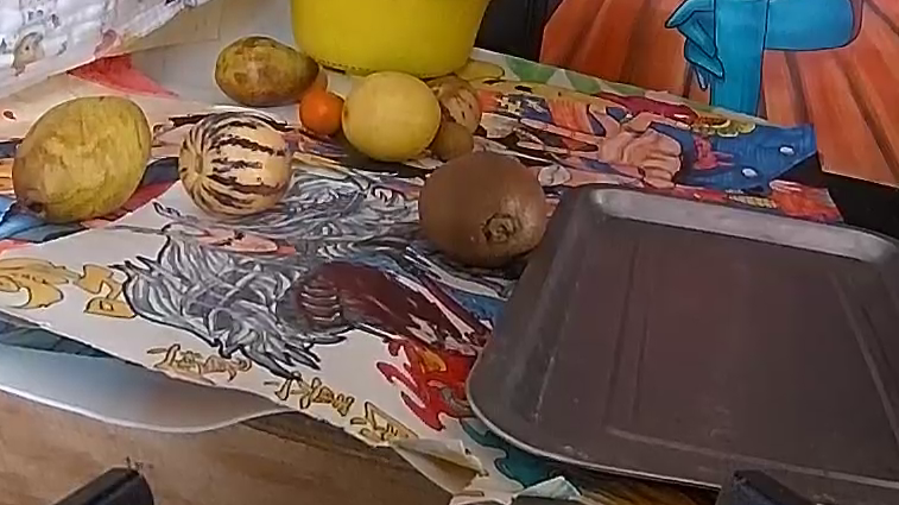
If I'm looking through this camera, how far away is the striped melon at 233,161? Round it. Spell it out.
Fifteen inches.
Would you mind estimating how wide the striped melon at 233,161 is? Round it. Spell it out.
Two inches.
